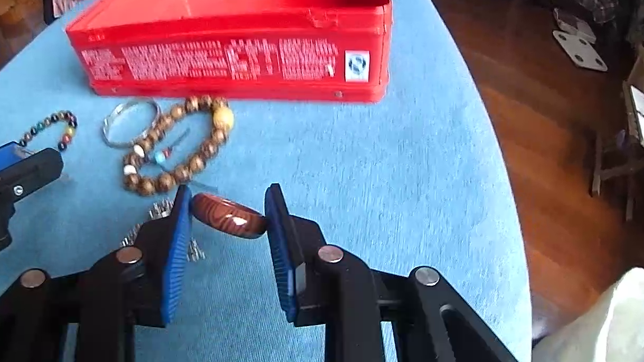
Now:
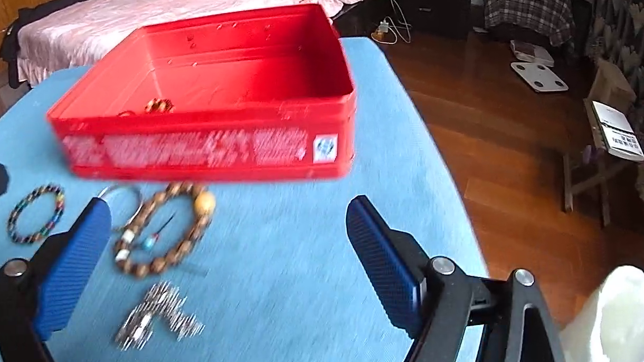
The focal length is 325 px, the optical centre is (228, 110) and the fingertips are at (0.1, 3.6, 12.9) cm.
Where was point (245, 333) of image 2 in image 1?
[250, 263]
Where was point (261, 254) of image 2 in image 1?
[279, 174]
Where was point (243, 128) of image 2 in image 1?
[267, 37]
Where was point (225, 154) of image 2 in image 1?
[248, 67]
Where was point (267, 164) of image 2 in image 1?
[293, 79]
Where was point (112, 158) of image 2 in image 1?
[131, 72]
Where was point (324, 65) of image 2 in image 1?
out of view
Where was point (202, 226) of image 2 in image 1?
[218, 141]
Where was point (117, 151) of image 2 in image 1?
[136, 64]
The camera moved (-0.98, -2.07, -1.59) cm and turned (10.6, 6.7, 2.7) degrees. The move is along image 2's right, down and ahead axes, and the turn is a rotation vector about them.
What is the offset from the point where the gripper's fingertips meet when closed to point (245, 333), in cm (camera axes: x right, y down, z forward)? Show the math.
In image 1: (250, 263)
Lens distortion: noticeable, but triangulation still works here
Corrected for the turn = (250, 263) rotated by (-10.6, -6.7, -2.7) degrees = (222, 343)
Shift in x = 222 − 245 = -23 px
Pixels from centre = 222 − 228 = -6 px
Depth = (focal length × move right − pixels from centre × move ahead) / shift = (325 × (-0.98) − (-6) × (-1.59)) / (-23) = (-318.5 − 9.54) / (-23) = -328.04 / (-23) = 14.3 cm
Right of the camera ≈ 0.9 cm
Down from the camera ≈ 11.8 cm
From the fingertips = (right, down, depth) − fingertips = (0.9, 11.8, 14.3) − (0.1, 3.6, 12.9) = (0.8, 8.2, 1.4) cm
Between the fingers? no
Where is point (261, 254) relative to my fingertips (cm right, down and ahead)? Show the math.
In image 1: (279, 174)
Lens distortion: too large to triangulate
Depth ≈ 18.6 cm
Right of the camera ≈ 2.0 cm
Down from the camera ≈ 8.8 cm
From the fingertips = (right, down, depth) − fingertips = (2.0, 8.8, 18.6) − (0.1, 3.6, 12.9) = (1.9, 5.2, 5.7) cm
Between the fingers? no
